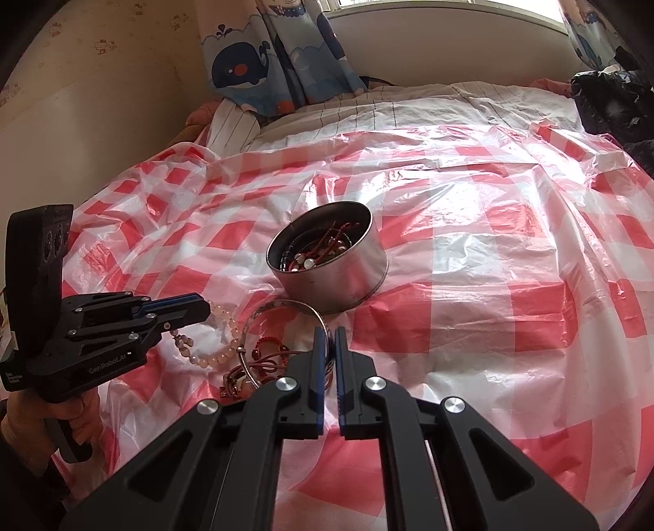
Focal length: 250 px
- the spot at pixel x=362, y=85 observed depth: 72.5 cm
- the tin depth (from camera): 17.7 cm
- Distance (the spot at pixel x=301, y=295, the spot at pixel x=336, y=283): 3.2 cm
